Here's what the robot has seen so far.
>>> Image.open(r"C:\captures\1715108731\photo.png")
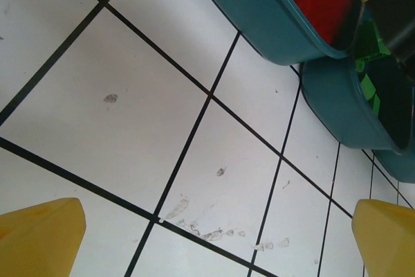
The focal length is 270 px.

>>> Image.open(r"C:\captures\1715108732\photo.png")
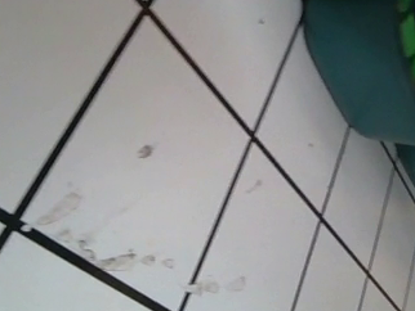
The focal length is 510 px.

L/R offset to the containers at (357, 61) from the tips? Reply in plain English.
That's 3.0 inches to the right.
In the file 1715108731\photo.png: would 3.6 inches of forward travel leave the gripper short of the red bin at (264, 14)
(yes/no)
Yes
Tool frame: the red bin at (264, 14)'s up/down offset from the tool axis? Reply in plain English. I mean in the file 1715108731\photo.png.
1.8 inches up in the wrist view.
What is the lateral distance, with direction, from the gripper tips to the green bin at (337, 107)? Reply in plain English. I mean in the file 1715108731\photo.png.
4.9 inches to the right.
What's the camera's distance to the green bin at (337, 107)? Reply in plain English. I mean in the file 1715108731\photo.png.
Maybe 11.1 inches.
